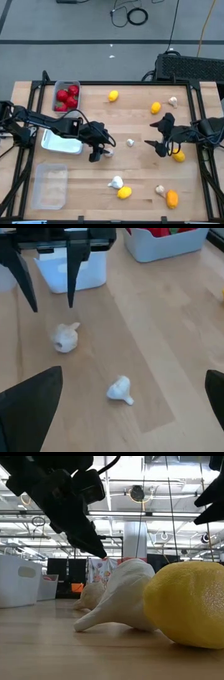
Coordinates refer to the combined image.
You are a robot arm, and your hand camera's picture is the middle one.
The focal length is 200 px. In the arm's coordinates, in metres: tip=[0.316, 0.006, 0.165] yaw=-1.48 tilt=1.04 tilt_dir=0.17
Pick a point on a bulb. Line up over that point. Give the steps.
Bulb: pixel (65, 337)
Where the gripper would land: (143, 444)
Error right in the picture ~ -0.108 m
Error up in the picture ~ 0.142 m
Picture right, in the arm's axes = (cos(yaw), sin(yaw)) = (cos(-1.48), sin(-1.48)) = (0.091, -0.996)
Picture up, in the arm's axes = (-sin(yaw), cos(yaw)) = (0.996, 0.091)
Move = error right * picture right + error up * picture up = -0.108 * (0.091, -0.996) + 0.142 * (0.996, 0.091) = (0.132, 0.120) m
Target = tip + move = (0.316, 0.006) + (0.132, 0.120) = (0.448, 0.126) m
Length of the move = sqrt(0.132**2 + 0.120**2) = 0.178 m
Lined up already (within 0.02 m)? 0.178 >= 0.02, so no
